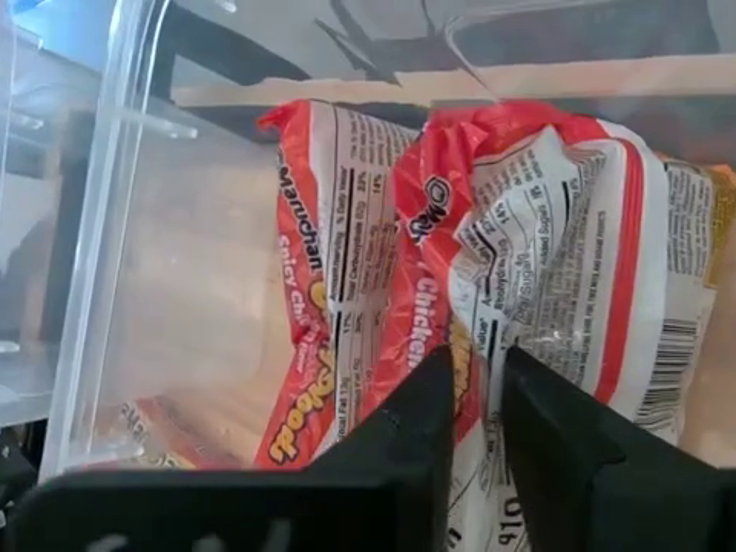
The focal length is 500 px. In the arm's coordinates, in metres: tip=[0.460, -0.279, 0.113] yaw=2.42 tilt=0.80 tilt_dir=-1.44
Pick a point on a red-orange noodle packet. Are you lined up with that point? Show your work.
Red-orange noodle packet: at (561, 262)
Spot straight below the gripper: (482, 363)
Offset right in the image ≈ 0.016 m
Offset up in the image ≈ 0.021 m
Image right, in the arm's axes = (cos(yaw), sin(yaw)) = (cos(2.42), sin(2.42)) = (-0.751, 0.661)
Image up, in the arm's axes = (-sin(yaw), cos(yaw)) = (-0.661, -0.751)
Move = offset right · image right + offset up · image up = 0.016 · (-0.751, 0.661) + 0.021 · (-0.661, -0.751) = (-0.026, -0.005) m
Target = tip + move = (0.460, -0.279) + (-0.026, -0.005) = (0.434, -0.284) m
Length of the move = √((-0.026)² + (-0.005)²) = 0.026 m
Lined up (within 0.02 m)? 0.026 ≥ 0.02, so no
